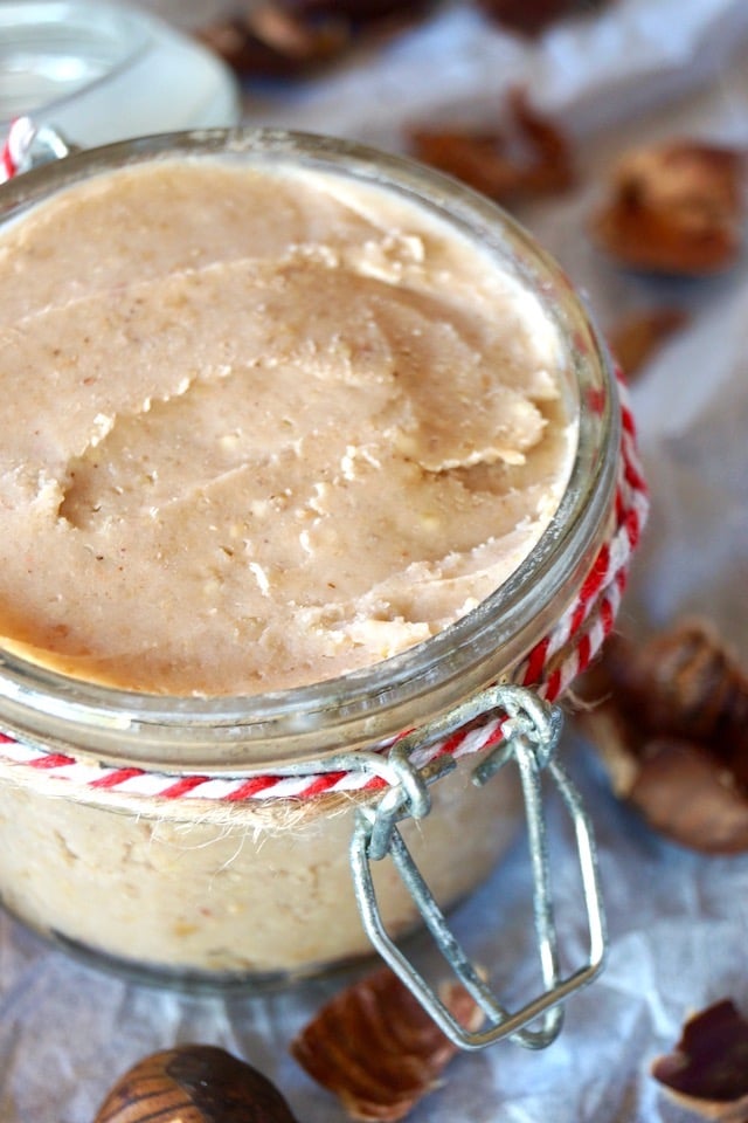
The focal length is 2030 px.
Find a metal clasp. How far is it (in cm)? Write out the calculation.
Pixel: (414, 800)
Edges: (473, 698), (494, 1039)
Size in pixels = √((494 - 473)² + (1039 - 698)²) = 342 px
Real size ≈ 4.3 cm
Depth = focal length · real size / size in pixels = 2030 · 4.3 / 342 = 25.5 cm
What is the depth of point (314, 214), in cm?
30.2
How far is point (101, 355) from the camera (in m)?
0.28
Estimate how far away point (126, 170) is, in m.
0.30
